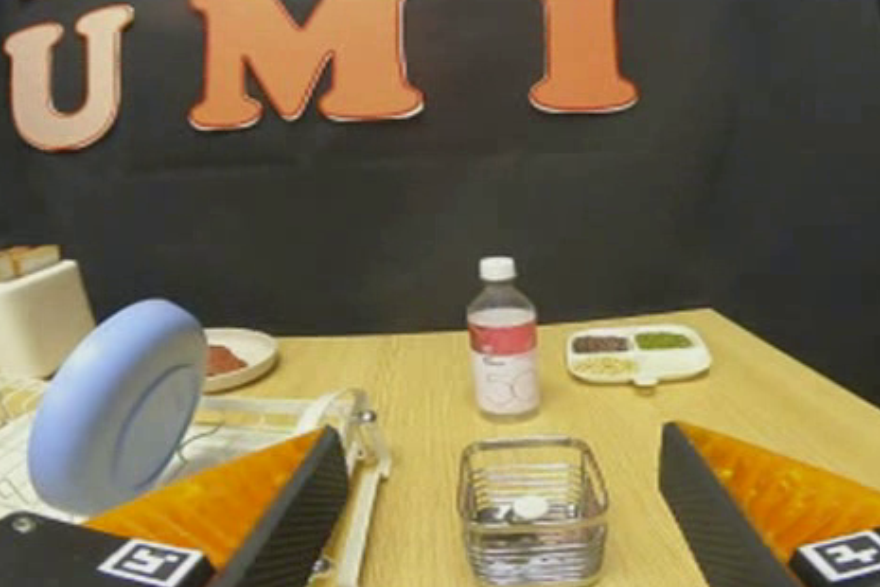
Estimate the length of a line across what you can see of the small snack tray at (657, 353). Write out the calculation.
Physical size ≈ 15.4 cm
Opposite edges: (566, 355), (708, 355)
Size in the image = 708 − 566 = 142 px
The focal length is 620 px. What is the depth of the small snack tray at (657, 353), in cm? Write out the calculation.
Depth = focal length × physical size ÷ size in the image = 620 × 15.4 ÷ 142 = 67.2 cm
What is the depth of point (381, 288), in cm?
85.7
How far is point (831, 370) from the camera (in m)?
0.839
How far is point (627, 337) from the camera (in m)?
0.690
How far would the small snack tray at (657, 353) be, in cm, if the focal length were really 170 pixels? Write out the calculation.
Depth = focal length × physical size ÷ size in the image = 170 × 15.4 ÷ 142 = 18.4 cm
